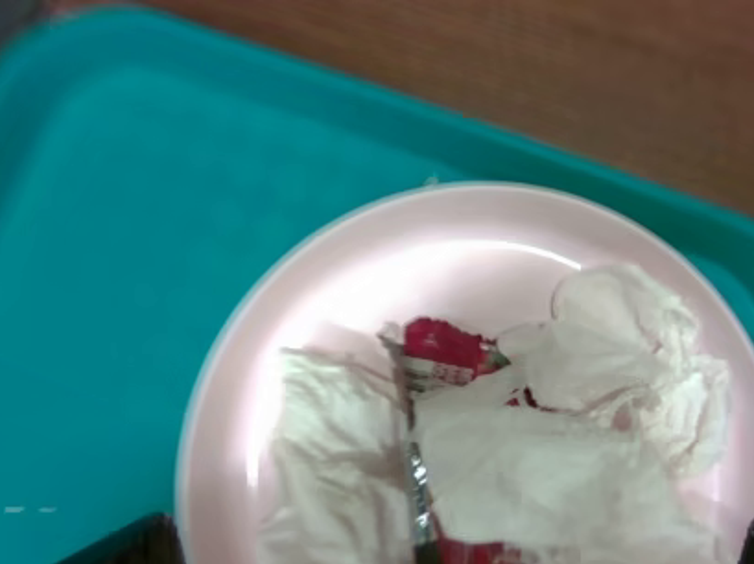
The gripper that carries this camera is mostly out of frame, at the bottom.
(1) In image space from the wrist cam, does the gripper go up or down toward the pink-white plate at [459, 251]?
Solution: up
(2) What distance is the pink-white plate from the camera at (mm)?
Solution: 190
